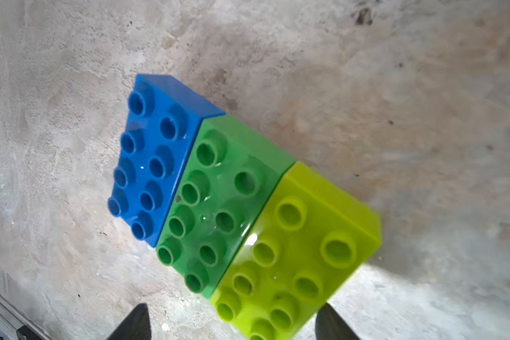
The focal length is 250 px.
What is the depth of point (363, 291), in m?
0.11
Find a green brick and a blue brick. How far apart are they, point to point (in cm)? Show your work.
Green brick: pixel (237, 167), depth ≈ 8.7 cm
Blue brick: pixel (169, 110), depth ≈ 9.4 cm
Gap across the image ≈ 3.2 cm
Depth gap = 9.4 - 8.7 = 0.7 cm
Distance = √(gap across the image² + depth gap²) = √(3.2² + 0.7²) = 3.3 cm
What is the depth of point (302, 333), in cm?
13.7
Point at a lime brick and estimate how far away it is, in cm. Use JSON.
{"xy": [314, 233], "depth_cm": 7.8}
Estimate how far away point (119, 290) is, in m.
0.22
